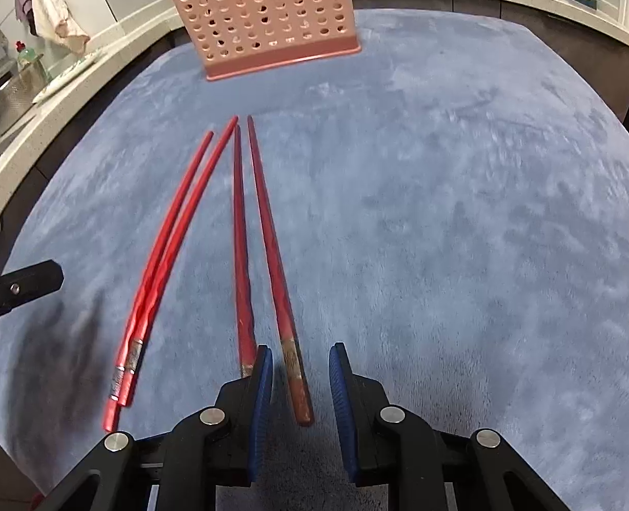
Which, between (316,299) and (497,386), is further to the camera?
(316,299)

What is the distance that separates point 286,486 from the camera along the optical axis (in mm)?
108

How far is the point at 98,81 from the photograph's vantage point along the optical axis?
41.8 centimetres

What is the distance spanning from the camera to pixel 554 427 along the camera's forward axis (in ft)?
0.32

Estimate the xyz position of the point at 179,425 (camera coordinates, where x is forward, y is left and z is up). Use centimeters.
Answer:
(6.8, 3.4, -4.3)

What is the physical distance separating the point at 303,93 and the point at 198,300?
0.677 ft

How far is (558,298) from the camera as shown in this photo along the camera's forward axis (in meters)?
0.13

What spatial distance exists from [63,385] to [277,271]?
169mm

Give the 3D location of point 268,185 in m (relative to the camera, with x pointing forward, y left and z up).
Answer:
(0.204, 0.030, 0.046)

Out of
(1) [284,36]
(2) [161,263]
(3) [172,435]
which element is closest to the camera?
(3) [172,435]

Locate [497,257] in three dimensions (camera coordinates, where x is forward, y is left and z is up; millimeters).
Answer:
(147, -96, 0)

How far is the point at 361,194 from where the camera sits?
18.5 cm

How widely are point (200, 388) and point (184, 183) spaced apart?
0.15 metres

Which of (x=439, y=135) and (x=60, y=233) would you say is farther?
(x=60, y=233)

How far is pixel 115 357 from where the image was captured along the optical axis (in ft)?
0.51

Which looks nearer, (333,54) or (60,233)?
(60,233)

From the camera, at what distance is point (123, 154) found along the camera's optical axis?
0.28m

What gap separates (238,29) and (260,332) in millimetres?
312

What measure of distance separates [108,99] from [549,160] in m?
0.67

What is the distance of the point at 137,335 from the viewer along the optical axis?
0.16 metres

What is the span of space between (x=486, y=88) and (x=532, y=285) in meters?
0.20

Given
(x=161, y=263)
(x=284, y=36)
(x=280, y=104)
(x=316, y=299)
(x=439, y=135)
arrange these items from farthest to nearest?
(x=284, y=36), (x=280, y=104), (x=439, y=135), (x=161, y=263), (x=316, y=299)

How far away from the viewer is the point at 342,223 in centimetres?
17.7
